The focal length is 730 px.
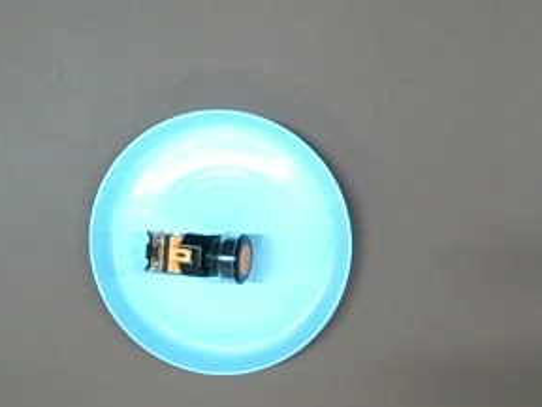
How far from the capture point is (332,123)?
52.9 centimetres

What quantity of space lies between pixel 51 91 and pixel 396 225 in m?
0.27

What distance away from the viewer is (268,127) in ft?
1.70

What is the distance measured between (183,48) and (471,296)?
27.2 cm

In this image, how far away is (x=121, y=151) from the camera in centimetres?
55.5

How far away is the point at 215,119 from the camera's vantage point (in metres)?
0.53

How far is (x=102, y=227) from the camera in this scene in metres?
0.54

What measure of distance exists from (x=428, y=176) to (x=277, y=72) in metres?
0.13

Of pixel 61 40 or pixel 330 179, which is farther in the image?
pixel 61 40

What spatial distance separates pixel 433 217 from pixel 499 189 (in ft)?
0.17

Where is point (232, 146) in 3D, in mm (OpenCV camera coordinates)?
(-26, -39, 531)

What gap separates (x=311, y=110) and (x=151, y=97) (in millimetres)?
116

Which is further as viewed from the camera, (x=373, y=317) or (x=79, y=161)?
(x=79, y=161)

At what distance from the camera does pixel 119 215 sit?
21.49 inches

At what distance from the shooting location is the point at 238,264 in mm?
502

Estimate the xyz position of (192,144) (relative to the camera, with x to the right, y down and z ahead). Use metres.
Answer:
(-0.054, -0.041, 0.536)

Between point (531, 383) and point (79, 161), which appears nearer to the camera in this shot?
point (531, 383)

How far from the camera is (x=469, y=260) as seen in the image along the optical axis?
0.51m

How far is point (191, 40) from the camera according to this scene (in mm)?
545

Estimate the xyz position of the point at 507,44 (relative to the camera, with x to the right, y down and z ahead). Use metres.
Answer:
(0.165, -0.111, 0.508)

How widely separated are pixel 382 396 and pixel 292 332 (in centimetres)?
8.3
